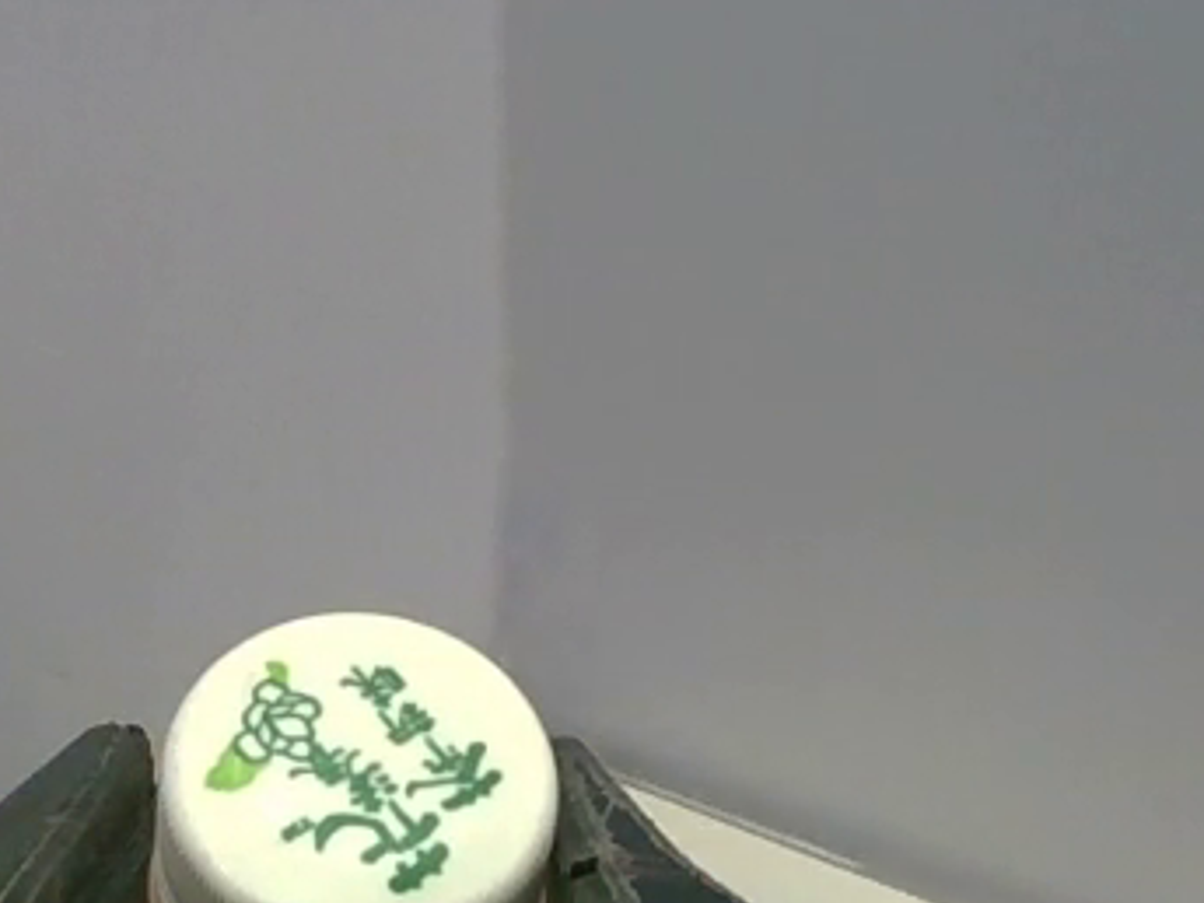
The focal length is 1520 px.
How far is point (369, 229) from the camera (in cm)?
60.0
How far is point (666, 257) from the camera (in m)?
0.661
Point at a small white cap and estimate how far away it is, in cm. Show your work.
Location: (355, 771)
Edge pixels: (162, 823), (546, 847)
Size in the image = √((546 − 162)² + (847 − 823)²) = 385 px
Real size ≈ 3.1 cm
Distance = focal length × real size ÷ size in the image = 1520 × 3.1 ÷ 385 = 12.2 cm
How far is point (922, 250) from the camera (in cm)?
59.7
